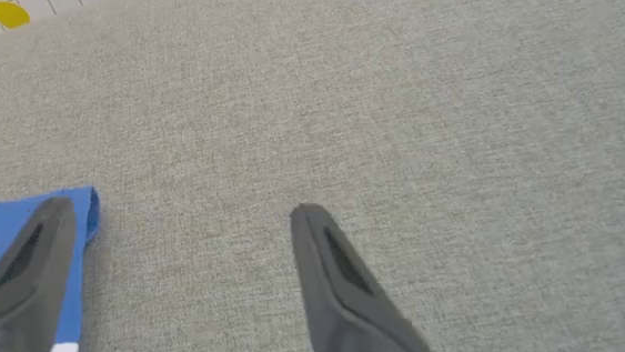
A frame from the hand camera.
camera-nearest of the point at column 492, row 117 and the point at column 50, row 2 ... point at column 492, row 117
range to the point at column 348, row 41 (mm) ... 265
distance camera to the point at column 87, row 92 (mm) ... 271
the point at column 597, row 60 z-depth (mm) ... 238
